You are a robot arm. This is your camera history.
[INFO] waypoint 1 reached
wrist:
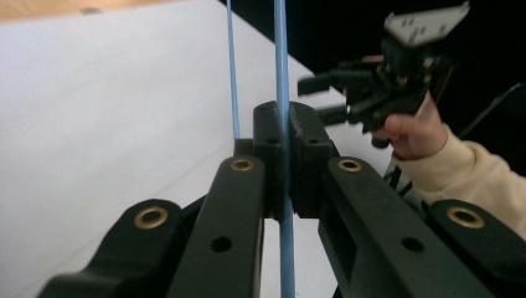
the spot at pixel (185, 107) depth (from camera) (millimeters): 359
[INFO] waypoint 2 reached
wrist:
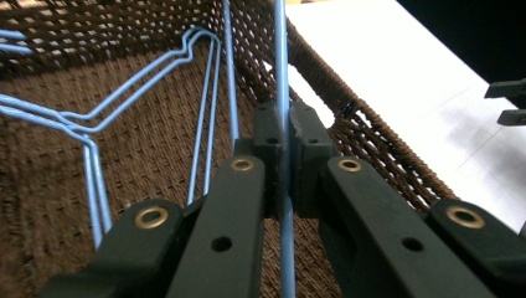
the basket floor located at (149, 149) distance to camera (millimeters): 264
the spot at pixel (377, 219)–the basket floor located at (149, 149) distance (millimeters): 247
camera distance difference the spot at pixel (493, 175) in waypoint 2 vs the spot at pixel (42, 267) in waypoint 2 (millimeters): 223
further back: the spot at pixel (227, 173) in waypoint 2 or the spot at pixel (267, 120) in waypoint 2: spot at pixel (267, 120) in waypoint 2
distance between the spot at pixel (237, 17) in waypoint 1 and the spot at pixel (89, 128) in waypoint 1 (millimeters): 407
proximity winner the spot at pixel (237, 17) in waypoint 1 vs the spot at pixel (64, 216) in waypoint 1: spot at pixel (64, 216) in waypoint 1
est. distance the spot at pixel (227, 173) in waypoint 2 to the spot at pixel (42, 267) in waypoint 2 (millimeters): 205
